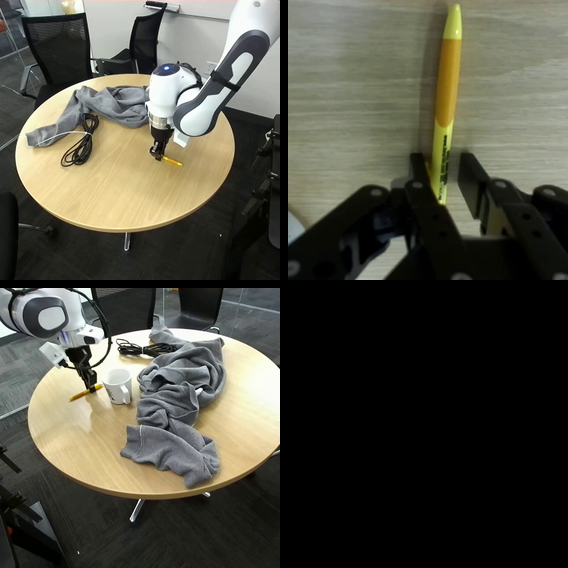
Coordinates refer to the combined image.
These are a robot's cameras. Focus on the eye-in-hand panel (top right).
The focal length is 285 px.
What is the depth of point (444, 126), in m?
0.15
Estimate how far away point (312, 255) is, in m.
0.09
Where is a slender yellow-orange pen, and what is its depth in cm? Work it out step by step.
Pixel: (447, 97)
Opposite edges: (435, 102), (455, 105)
Span in pixels = sqrt((455 - 435)^2 + (105 - 102)^2) = 20 px
Actual span ≈ 1.1 cm
Depth = focal length * actual span / span in pixels = 285 * 1.1 / 20 = 15.7 cm
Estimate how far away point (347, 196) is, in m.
0.18
